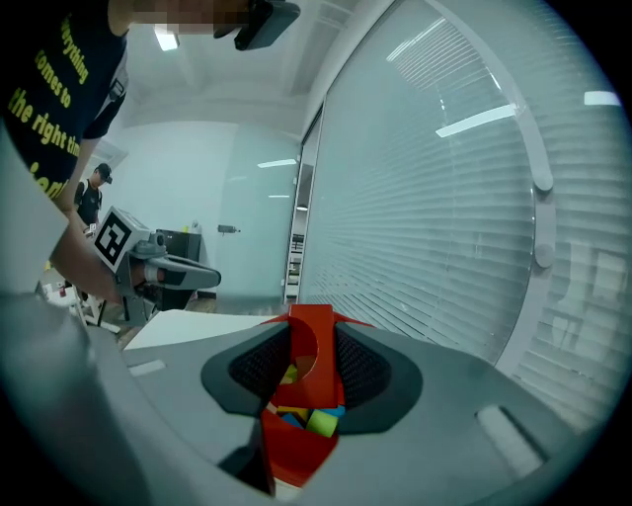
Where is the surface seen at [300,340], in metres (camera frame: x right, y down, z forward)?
(-0.013, 0.069, 0.103)

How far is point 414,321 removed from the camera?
28.3 cm

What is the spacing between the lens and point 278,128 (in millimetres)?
1605

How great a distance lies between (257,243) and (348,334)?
5.924 ft

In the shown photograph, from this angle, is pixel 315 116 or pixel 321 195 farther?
pixel 315 116

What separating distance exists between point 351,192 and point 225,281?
1.703m

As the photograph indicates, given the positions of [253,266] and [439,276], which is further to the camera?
[253,266]

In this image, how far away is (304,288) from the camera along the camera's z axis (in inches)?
40.81

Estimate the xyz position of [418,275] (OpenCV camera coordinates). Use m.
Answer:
(0.223, 0.056, 0.292)

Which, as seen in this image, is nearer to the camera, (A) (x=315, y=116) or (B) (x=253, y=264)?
(A) (x=315, y=116)

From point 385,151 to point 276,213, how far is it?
62.04 inches

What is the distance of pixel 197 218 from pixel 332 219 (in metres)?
1.807

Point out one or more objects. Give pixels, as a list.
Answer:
- bowl (296, 461)

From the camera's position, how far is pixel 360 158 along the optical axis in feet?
1.705

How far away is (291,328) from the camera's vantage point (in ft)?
0.344

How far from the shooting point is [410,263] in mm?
315

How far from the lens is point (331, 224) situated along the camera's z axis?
72.7cm

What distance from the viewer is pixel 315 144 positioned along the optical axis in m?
1.638
